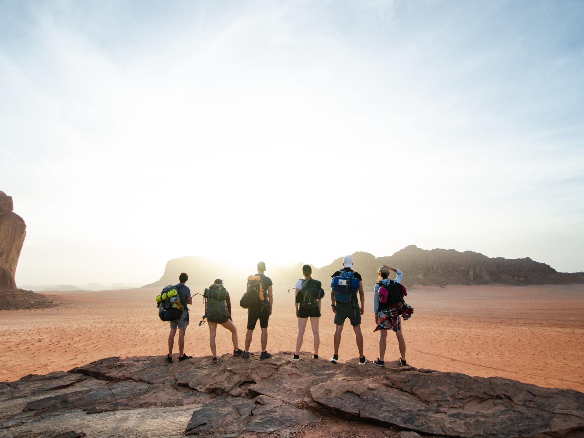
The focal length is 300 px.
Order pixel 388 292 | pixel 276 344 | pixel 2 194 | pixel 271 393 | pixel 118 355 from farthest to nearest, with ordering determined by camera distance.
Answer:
pixel 2 194 > pixel 276 344 > pixel 118 355 > pixel 388 292 > pixel 271 393

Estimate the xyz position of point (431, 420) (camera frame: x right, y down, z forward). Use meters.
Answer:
(1.69, 2.47, 3.78)

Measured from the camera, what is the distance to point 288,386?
496 cm

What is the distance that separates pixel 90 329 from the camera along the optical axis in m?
15.1

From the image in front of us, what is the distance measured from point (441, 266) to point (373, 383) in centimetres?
7937

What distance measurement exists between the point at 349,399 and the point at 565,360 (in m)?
9.76

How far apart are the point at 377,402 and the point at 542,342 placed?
12.5 meters

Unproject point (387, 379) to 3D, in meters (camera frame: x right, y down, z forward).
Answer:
(1.46, 2.50, 4.79)

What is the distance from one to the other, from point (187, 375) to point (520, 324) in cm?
2072

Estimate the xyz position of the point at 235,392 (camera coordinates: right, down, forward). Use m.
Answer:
(-0.95, 2.89, 4.94)

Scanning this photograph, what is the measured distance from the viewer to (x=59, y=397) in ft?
16.5

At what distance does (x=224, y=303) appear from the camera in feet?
21.9

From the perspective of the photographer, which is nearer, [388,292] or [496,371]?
[388,292]

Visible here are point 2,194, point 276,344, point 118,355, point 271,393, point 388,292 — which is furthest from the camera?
point 2,194

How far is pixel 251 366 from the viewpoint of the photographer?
19.2 ft

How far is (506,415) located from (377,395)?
1475mm

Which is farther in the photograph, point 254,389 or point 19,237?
point 19,237

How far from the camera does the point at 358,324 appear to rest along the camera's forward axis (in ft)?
19.4

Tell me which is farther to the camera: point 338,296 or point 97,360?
point 97,360

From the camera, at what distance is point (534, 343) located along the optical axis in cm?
1258

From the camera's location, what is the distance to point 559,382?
7.69 meters

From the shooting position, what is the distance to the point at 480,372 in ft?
28.7

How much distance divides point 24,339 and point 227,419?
43.7 ft
